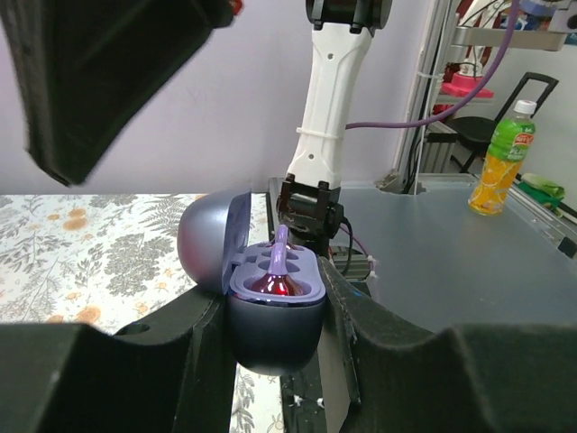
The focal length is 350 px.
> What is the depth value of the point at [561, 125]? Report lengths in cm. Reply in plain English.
The range from the camera to the point at [561, 125] is 213.0 cm.
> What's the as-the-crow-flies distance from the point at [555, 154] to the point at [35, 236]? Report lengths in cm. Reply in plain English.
The vector from the point at [555, 154] to the point at [35, 236] has a length of 270.0 cm.
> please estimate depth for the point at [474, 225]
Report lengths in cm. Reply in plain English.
The camera depth at the point at [474, 225] is 68.2 cm.
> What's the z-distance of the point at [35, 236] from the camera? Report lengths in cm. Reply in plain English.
The z-distance from the camera to the point at [35, 236] is 59.3 cm.
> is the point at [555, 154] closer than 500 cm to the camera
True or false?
True
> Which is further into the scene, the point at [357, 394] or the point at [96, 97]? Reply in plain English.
Between the point at [357, 394] and the point at [96, 97], the one lying at greater depth is the point at [96, 97].
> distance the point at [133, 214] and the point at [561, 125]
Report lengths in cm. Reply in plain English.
The point at [133, 214] and the point at [561, 125] sit about 253.0 cm from each other.
